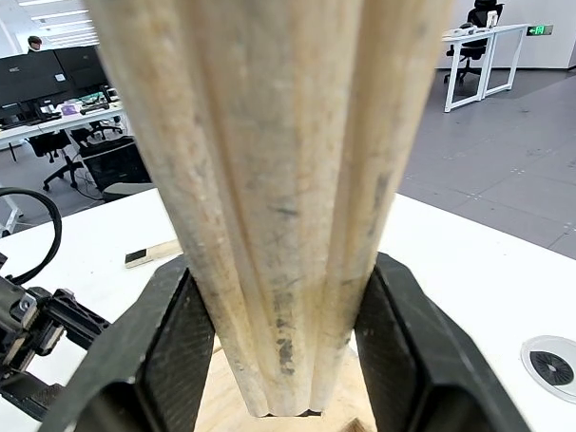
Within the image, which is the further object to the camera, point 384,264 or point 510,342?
point 510,342

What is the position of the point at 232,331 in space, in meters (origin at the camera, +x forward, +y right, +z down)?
(0.077, -0.015, 0.032)

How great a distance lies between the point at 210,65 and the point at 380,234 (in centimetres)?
4.5

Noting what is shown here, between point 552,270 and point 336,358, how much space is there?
32.6cm

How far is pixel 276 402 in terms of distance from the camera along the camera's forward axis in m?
0.104

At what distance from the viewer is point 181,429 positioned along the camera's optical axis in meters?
0.062

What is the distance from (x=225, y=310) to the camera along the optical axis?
7.2cm

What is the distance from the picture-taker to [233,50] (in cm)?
4.1

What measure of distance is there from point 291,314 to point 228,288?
1.7cm

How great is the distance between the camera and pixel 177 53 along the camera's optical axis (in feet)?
0.135

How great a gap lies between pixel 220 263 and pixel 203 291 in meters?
0.011

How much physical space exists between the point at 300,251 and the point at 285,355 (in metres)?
0.040

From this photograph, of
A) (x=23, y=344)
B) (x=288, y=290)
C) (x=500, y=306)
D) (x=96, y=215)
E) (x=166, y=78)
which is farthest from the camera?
(x=96, y=215)

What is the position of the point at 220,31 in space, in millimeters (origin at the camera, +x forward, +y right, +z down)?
(40, -9, -24)

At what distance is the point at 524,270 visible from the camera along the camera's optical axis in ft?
0.979

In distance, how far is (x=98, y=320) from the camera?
0.205 m

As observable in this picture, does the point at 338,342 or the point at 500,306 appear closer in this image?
the point at 338,342

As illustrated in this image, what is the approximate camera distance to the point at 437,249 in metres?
0.346

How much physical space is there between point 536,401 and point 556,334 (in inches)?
2.72

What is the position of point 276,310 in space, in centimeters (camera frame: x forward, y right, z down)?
(7.1, -0.3, 2.4)

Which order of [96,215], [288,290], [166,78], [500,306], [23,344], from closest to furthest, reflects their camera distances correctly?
[166,78], [288,290], [23,344], [500,306], [96,215]

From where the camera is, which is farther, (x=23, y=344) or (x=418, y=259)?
(x=418, y=259)

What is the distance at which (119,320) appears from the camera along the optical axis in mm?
59
